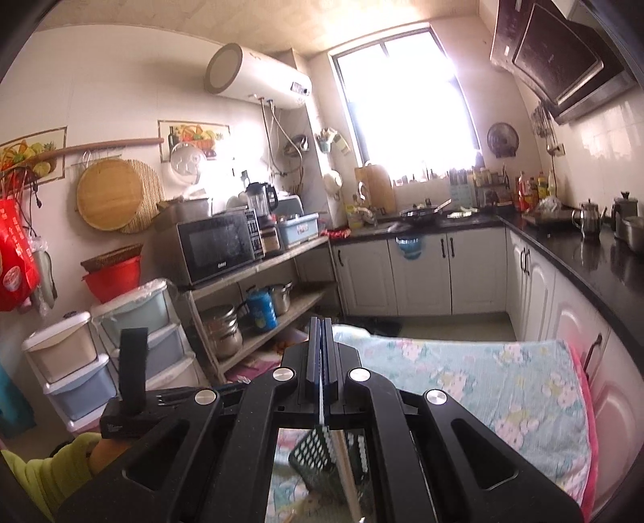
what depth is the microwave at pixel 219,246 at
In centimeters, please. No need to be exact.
105 cm
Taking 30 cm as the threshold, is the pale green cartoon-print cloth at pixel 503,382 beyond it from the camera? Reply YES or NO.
YES
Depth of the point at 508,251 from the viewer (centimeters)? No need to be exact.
120 cm
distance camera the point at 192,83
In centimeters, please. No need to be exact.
121 cm
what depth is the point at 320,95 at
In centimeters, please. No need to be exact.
205 cm
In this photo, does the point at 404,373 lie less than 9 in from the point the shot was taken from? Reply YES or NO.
NO
